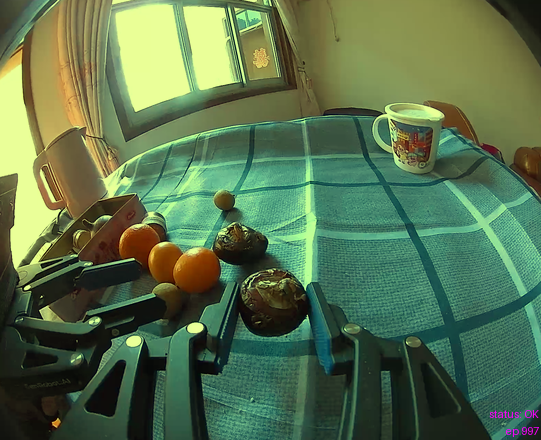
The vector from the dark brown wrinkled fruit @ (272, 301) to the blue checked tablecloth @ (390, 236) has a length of 13.7 centimeters.
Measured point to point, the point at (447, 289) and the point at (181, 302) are 21.1 centimeters apart.
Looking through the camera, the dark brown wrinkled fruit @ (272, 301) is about 10.1 centimeters away.
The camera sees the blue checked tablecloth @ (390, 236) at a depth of 17.6 centimeters.
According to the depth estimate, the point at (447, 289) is 11.5 centimeters from the camera.
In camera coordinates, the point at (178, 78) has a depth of 117.4 centimeters.
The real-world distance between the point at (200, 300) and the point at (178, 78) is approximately 162.2 centimeters.
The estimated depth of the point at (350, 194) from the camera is 24.6 centimeters.
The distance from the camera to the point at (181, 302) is 14.5 centimeters.
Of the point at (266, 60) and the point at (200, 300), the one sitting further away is the point at (266, 60).
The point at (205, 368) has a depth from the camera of 6.0 centimeters.
